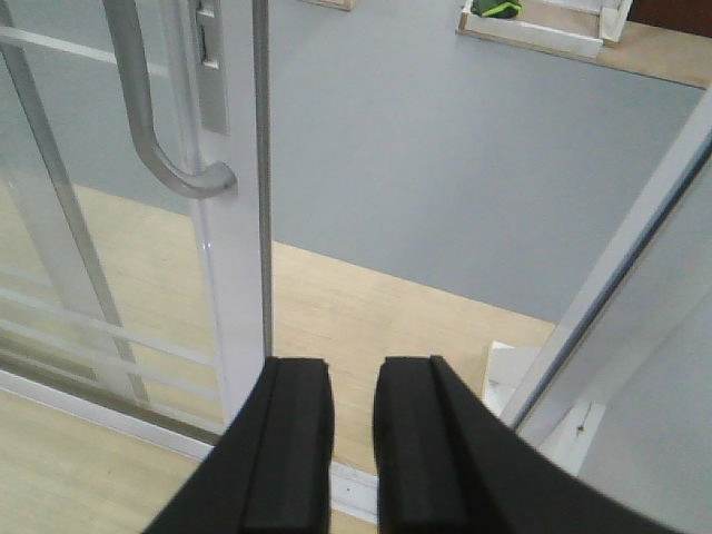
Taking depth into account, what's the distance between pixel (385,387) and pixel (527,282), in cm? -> 147.5 cm.
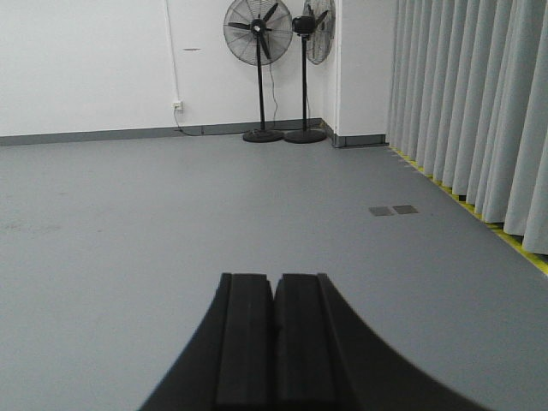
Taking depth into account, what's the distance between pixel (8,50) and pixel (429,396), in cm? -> 456.0 cm.
